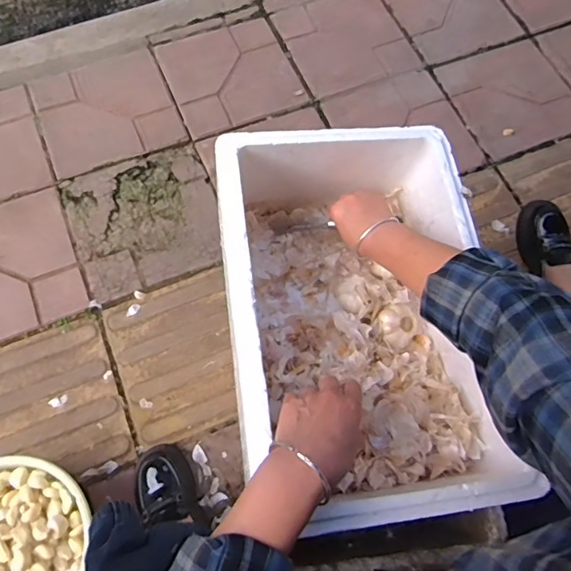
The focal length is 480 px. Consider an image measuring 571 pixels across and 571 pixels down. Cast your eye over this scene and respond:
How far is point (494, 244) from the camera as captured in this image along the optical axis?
1033 millimetres

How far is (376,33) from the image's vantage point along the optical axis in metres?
1.213

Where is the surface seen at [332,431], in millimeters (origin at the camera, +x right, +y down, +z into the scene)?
(40, 124, 406)

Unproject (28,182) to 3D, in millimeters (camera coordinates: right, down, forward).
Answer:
(-549, -221, 1027)

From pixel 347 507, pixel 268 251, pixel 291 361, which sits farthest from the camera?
pixel 268 251

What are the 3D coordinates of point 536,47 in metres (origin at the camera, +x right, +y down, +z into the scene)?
(0.645, -0.612, 1.238)

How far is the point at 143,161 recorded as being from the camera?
3.485 feet

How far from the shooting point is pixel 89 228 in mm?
996

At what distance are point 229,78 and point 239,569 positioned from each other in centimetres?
107.8

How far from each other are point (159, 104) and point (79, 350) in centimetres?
58.7

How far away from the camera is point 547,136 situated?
1150 millimetres

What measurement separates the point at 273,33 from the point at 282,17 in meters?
0.058

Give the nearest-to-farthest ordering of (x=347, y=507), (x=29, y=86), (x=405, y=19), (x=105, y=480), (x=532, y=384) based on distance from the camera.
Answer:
(x=532, y=384) < (x=347, y=507) < (x=105, y=480) < (x=29, y=86) < (x=405, y=19)

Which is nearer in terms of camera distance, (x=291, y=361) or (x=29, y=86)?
(x=291, y=361)

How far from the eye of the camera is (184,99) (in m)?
1.121

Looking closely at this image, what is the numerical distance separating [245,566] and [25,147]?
104.0cm

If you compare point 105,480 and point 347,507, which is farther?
point 105,480

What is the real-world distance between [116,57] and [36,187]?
1.283 ft

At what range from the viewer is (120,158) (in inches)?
41.80

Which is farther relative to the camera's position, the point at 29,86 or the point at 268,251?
the point at 29,86

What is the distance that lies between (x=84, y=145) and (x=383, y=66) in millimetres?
731

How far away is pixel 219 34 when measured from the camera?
1.206 m

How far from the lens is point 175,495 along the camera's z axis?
76.5cm
